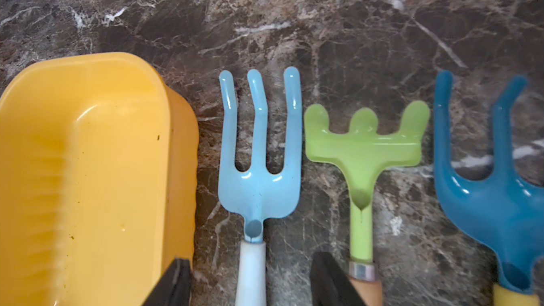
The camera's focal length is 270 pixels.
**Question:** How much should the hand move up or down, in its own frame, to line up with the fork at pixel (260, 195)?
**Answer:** Down 1.8 inches

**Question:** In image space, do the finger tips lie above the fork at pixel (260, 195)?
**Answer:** No

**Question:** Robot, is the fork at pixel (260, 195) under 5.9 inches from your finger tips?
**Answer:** Yes

